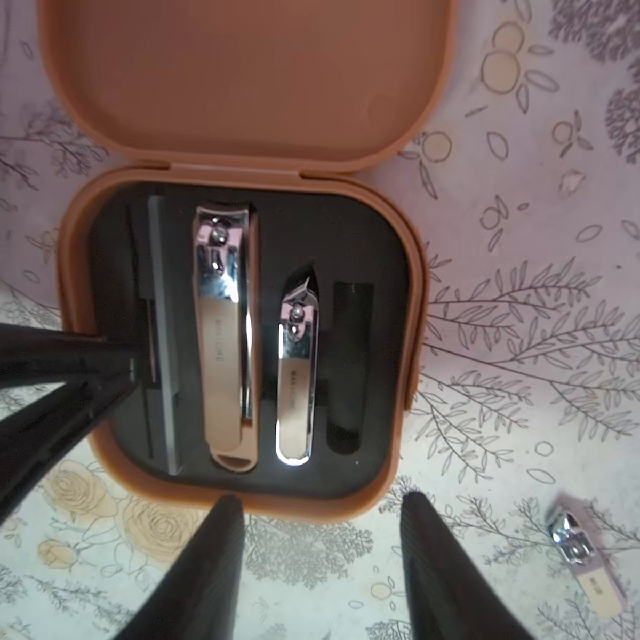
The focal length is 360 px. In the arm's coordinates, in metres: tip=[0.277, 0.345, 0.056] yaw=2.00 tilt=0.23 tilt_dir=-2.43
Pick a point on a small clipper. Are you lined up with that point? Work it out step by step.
Small clipper: pixel (296, 377)
Spot straight below the gripper: (328, 444)
Gap right in the picture ≈ -0.010 m
Gap up in the picture ≈ 0.026 m
Picture right, in the arm's axes = (cos(yaw), sin(yaw)) = (cos(2.00), sin(2.00)) = (-0.416, 0.909)
Picture up, in the arm's axes = (-sin(yaw), cos(yaw)) = (-0.909, -0.416)
Move = gap right × picture right + gap up × picture up = -0.010 × (-0.416, 0.909) + 0.026 × (-0.909, -0.416) = (-0.019, -0.020) m
New position = tip + move = (0.277, 0.345) + (-0.019, -0.020) = (0.258, 0.325) m
Distance to move = √((-0.019)² + (-0.020)²) = 0.028 m
Lined up (within 0.02 m)? 0.028 ≥ 0.02, so no
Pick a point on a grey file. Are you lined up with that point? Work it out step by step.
Grey file: pixel (163, 333)
Spot straight below the gripper: (328, 444)
Gap right in the picture ≈ -0.053 m
Gap up in the picture ≈ 0.038 m
Picture right, in the arm's axes = (cos(yaw), sin(yaw)) = (cos(2.00), sin(2.00)) = (-0.416, 0.909)
Picture up, in the arm's axes = (-sin(yaw), cos(yaw)) = (-0.909, -0.416)
Move = gap right × picture right + gap up × picture up = -0.053 × (-0.416, 0.909) + 0.038 × (-0.909, -0.416) = (-0.012, -0.064) m
New position = tip + move = (0.277, 0.345) + (-0.012, -0.064) = (0.265, 0.281) m
Distance to move = √((-0.012)² + (-0.064)²) = 0.065 m
Lined up (within 0.02 m)? 0.065 ≥ 0.02, so no
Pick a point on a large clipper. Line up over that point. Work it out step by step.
Large clipper: pixel (226, 333)
Spot straight below the gripper: (328, 444)
Gap right in the picture ≈ -0.032 m
Gap up in the picture ≈ 0.040 m
Picture right, in the arm's axes = (cos(yaw), sin(yaw)) = (cos(2.00), sin(2.00)) = (-0.416, 0.909)
Picture up, in the arm's axes = (-sin(yaw), cos(yaw)) = (-0.909, -0.416)
Move = gap right × picture right + gap up × picture up = -0.032 × (-0.416, 0.909) + 0.040 × (-0.909, -0.416) = (-0.023, -0.046) m
New position = tip + move = (0.277, 0.345) + (-0.023, -0.046) = (0.254, 0.299) m
Distance to move = √((-0.023)² + (-0.046)²) = 0.051 m
Lined up before the move (within 0.02 m)? 0.051 ≥ 0.02, so no
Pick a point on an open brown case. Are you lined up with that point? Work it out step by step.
Open brown case: pixel (246, 84)
Spot straight below the gripper: (328, 444)
Gap right in the picture ≈ -0.023 m
Gap up in the picture ≈ 0.105 m
Picture right, in the arm's axes = (cos(yaw), sin(yaw)) = (cos(2.00), sin(2.00)) = (-0.416, 0.909)
Picture up, in the arm's axes = (-sin(yaw), cos(yaw)) = (-0.909, -0.416)
Move = gap right × picture right + gap up × picture up = -0.023 × (-0.416, 0.909) + 0.105 × (-0.909, -0.416) = (-0.086, -0.065) m
New position = tip + move = (0.277, 0.345) + (-0.086, -0.065) = (0.191, 0.280) m
Distance to move = √((-0.086)² + (-0.065)²) = 0.108 m
Lined up (within 0.02 m)? 0.108 ≥ 0.02, so no
